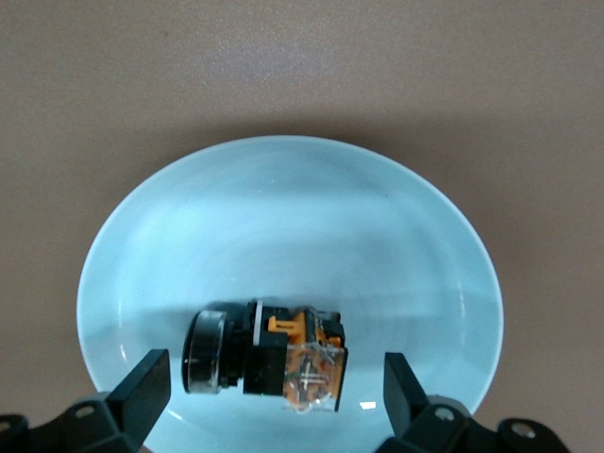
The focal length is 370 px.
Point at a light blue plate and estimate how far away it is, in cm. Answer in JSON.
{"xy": [286, 221], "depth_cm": 15.8}
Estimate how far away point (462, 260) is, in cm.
15.3
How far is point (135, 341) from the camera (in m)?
0.174
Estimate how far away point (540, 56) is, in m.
0.137
